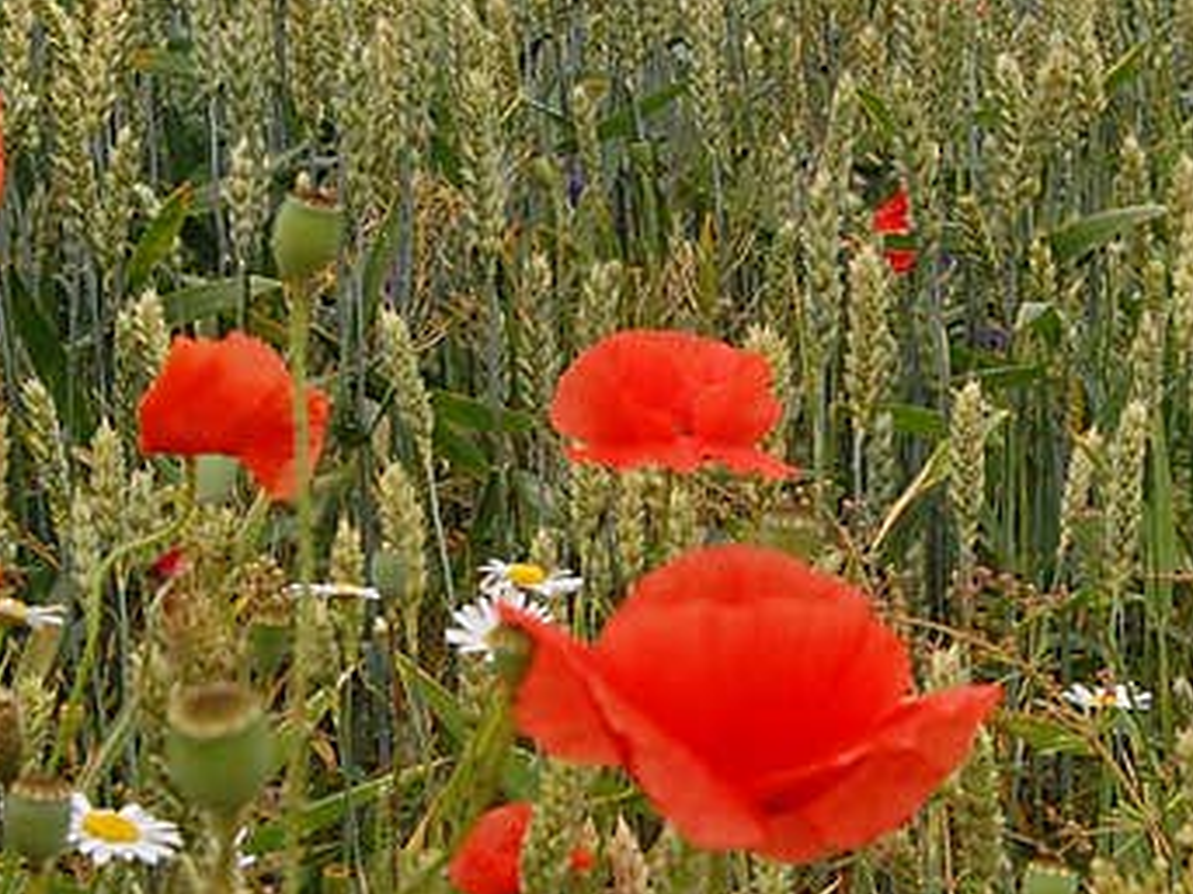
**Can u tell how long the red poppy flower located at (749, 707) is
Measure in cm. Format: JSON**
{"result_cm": 6.8}

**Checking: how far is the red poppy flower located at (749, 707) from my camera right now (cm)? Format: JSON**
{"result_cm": 61.6}

